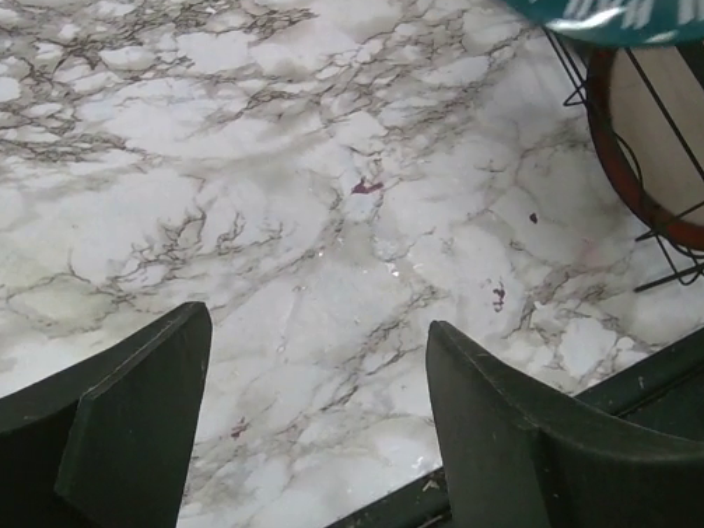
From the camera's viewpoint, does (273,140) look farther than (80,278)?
Yes

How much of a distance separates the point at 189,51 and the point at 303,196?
0.151 m

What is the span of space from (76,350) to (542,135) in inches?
16.46

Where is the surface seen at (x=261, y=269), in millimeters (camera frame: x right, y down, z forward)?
(-64, 4, 385)

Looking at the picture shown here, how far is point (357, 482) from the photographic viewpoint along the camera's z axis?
0.354 m

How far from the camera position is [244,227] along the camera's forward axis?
1.285 ft

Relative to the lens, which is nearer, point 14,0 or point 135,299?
point 135,299

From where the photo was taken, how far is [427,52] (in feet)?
1.632

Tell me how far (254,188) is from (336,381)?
153 millimetres

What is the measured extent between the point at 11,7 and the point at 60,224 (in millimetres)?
184

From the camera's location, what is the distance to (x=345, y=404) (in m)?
0.369

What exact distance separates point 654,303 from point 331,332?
284 millimetres

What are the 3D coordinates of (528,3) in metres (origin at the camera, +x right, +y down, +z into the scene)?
(0.079, -0.117, 0.247)

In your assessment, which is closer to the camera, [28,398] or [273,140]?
[28,398]

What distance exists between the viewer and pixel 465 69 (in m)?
0.502

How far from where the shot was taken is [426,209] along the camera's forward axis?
0.439m

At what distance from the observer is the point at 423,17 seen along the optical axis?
0.511m

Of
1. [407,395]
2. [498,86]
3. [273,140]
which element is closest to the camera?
[407,395]

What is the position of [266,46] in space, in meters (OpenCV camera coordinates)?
(-0.071, -0.180, 0.452)

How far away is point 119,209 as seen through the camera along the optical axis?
1.217 ft

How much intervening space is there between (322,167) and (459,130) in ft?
0.431

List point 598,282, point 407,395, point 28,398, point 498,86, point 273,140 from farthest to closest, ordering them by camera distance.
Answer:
point 498,86
point 598,282
point 273,140
point 407,395
point 28,398

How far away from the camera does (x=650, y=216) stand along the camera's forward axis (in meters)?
0.473
